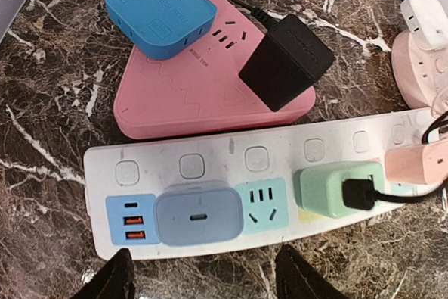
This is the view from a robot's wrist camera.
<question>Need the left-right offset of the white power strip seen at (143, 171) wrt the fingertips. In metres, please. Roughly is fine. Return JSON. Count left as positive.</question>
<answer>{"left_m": 0.04}</answer>
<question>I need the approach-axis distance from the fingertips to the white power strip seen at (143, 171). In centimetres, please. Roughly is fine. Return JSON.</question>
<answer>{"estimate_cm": 7}</answer>
